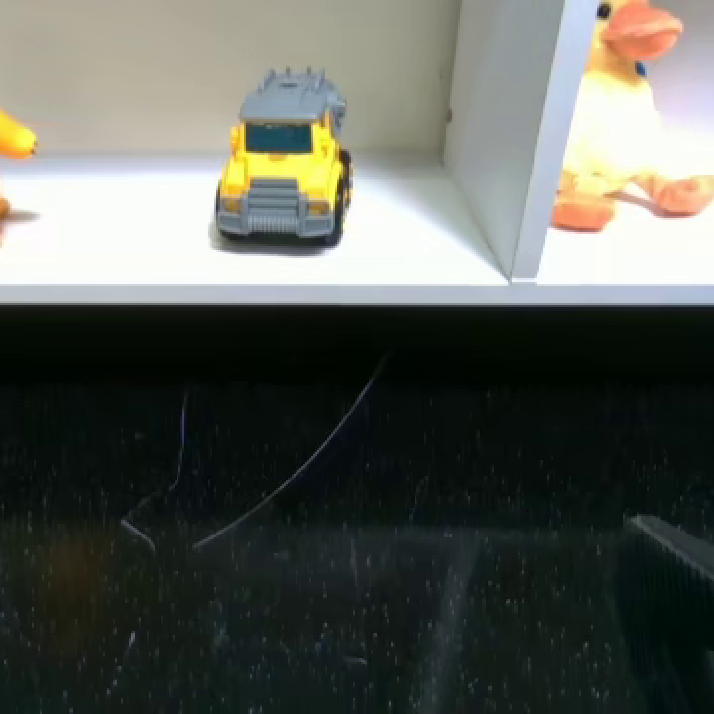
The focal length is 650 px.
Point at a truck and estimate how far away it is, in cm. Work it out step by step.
Position in the image: (282, 163)
Edges: (280, 236), (290, 70)
Span in the image = √((290 - 280)² + (236 - 70)²) = 166 px
Real span ≈ 8.4 cm
Depth = focal length × real span / span in the image = 650 × 8.4 / 166 = 32.9 cm
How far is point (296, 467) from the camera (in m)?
0.335
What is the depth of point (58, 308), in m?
0.478
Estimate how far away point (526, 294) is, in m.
0.310
